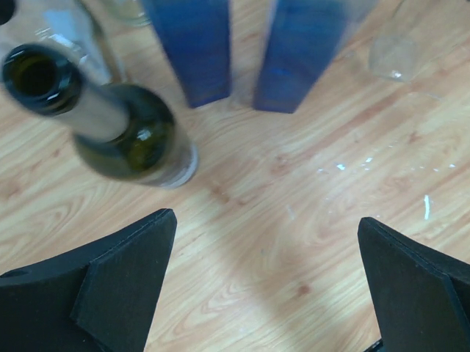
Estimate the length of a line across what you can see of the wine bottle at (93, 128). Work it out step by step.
Real size ≈ 5.4 cm
Edges: (81, 157), (113, 83)
Apparent size = √((113 − 81)² + (157 − 83)²) = 81 px
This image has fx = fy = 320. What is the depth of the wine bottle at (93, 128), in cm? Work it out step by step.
Distance = focal length × real size ÷ apparent size = 320 × 5.4 ÷ 81 = 21.3 cm
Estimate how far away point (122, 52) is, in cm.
41.3
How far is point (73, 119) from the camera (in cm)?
14.6
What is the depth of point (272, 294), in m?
0.41
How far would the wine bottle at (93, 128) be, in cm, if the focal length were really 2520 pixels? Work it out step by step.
Distance = focal length × real size ÷ apparent size = 2520 × 5.4 ÷ 81 = 168.0 cm
